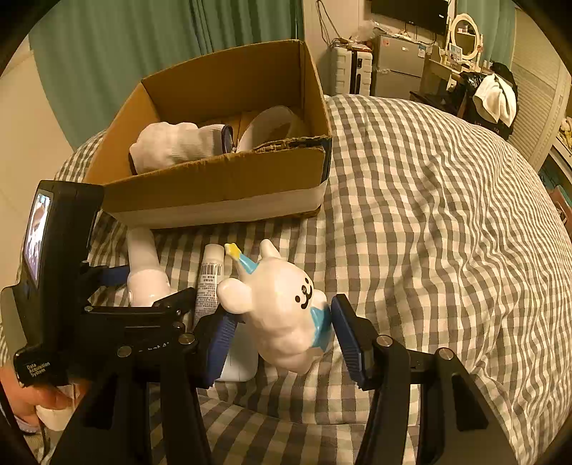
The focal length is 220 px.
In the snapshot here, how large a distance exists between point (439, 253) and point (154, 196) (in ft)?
0.810

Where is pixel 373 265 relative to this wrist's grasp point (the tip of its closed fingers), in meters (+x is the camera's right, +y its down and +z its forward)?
(0.069, -0.016, 0.036)

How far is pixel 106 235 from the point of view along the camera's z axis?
226 millimetres

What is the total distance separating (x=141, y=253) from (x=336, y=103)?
1.008 ft

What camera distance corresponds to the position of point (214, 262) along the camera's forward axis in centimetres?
19.0

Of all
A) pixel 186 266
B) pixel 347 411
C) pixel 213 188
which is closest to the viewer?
pixel 347 411

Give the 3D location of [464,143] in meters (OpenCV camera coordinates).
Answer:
(0.273, -0.147, 0.230)

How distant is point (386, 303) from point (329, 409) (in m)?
0.091

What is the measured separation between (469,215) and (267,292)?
22.8 cm

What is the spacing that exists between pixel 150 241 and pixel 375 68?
1.747 m

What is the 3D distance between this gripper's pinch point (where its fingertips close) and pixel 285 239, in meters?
0.087

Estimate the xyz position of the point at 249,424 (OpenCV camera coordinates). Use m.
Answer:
(-0.023, 0.118, 0.102)

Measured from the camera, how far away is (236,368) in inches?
5.34

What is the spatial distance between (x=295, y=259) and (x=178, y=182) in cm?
11.3

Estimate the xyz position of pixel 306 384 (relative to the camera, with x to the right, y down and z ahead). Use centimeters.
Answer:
(1.4, 10.0, 12.9)

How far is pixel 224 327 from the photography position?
0.265 ft

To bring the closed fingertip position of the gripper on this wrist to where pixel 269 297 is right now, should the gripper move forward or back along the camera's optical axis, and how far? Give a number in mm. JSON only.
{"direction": "back", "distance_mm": 42}

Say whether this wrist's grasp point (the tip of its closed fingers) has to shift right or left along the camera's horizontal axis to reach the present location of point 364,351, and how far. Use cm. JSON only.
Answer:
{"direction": "right", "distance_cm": 2.7}

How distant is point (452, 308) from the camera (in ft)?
0.431

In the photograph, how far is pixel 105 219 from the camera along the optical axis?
231 mm

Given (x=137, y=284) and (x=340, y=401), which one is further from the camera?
(x=137, y=284)

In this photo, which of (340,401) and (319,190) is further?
(319,190)

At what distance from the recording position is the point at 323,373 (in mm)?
132

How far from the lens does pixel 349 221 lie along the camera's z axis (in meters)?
0.192

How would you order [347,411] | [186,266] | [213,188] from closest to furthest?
[347,411]
[213,188]
[186,266]

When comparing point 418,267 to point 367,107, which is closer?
point 418,267

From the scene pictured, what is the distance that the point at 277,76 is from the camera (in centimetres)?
22.0
